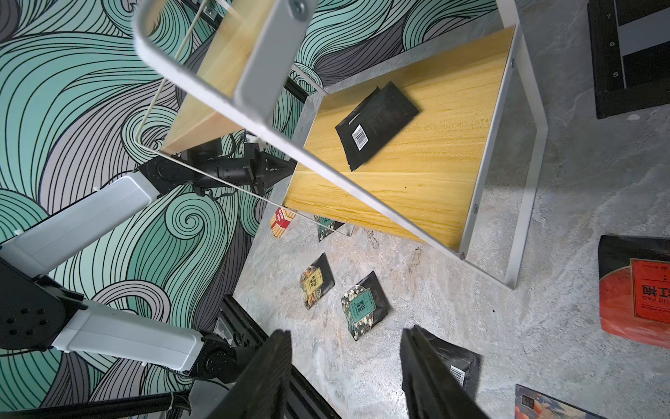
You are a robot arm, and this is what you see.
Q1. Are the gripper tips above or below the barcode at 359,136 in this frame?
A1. below

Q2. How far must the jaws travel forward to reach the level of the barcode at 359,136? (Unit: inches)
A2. 9.0 inches

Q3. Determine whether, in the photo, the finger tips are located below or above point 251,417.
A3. above

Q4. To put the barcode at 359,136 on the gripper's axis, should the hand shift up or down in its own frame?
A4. up

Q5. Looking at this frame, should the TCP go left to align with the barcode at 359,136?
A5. no

